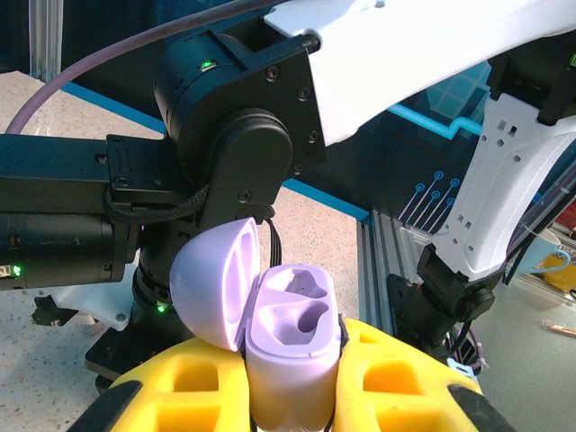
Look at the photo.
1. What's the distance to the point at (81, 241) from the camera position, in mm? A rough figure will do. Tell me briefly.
About 155 millimeters from the camera.
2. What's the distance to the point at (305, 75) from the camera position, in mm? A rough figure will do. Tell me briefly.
About 143 millimeters from the camera.
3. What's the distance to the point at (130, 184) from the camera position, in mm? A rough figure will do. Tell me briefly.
About 152 millimeters from the camera.
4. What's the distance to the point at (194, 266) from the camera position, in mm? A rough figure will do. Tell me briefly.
About 74 millimeters from the camera.
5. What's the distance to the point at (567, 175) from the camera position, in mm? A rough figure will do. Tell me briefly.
About 647 millimeters from the camera.
